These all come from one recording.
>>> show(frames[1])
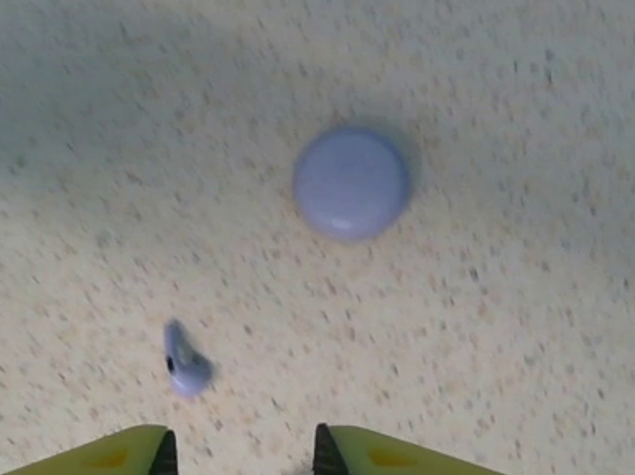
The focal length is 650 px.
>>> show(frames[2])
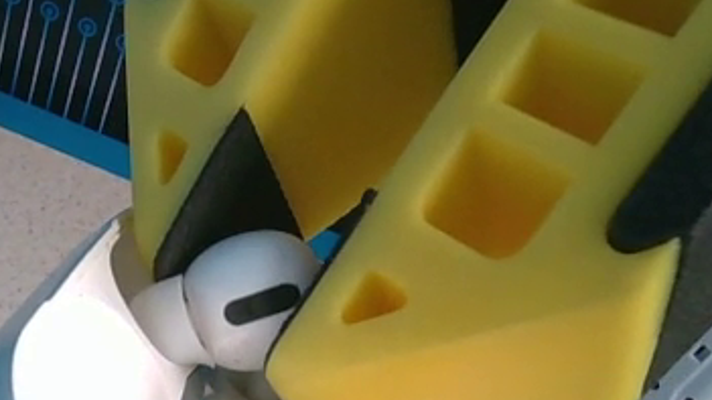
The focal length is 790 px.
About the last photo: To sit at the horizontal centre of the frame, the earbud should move right.
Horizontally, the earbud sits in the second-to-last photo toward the left.
